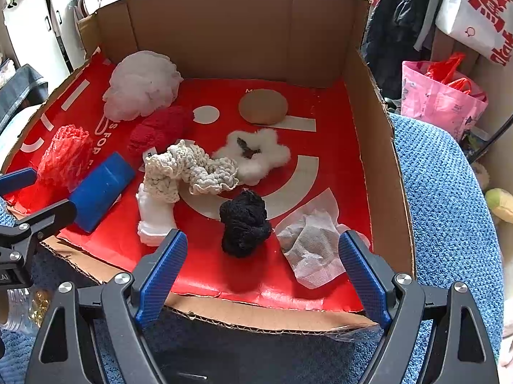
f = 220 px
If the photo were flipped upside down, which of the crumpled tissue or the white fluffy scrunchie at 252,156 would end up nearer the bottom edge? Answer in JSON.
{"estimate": "the white fluffy scrunchie"}
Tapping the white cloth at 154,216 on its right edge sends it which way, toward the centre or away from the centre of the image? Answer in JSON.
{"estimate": "away from the centre"}
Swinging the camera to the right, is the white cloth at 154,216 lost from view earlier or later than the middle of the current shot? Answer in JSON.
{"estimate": "earlier"}
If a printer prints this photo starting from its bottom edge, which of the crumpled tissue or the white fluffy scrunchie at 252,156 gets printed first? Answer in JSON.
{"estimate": "the crumpled tissue"}
